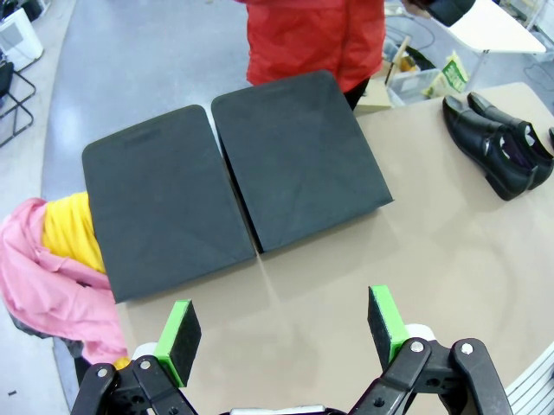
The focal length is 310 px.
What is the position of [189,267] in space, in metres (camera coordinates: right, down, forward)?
(-0.124, 0.075, 0.416)

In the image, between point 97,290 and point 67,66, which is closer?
point 97,290

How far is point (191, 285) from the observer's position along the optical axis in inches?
18.41

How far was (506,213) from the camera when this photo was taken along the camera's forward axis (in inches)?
20.58

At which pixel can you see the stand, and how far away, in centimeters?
(234,173), 45.2 centimeters

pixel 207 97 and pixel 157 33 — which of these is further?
pixel 157 33

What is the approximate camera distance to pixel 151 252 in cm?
41.5

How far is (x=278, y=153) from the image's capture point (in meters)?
0.46

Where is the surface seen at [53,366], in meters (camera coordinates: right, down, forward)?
(-1.154, 0.782, 1.167)

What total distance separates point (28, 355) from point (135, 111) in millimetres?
1672

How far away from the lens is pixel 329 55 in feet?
2.08

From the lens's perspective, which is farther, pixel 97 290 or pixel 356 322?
pixel 97 290

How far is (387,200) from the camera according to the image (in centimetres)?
46.3

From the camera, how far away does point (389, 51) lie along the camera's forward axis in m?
1.87

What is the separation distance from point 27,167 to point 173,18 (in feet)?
6.17

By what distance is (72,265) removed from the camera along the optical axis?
664mm

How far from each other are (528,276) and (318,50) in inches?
25.20

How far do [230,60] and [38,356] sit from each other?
7.618 ft
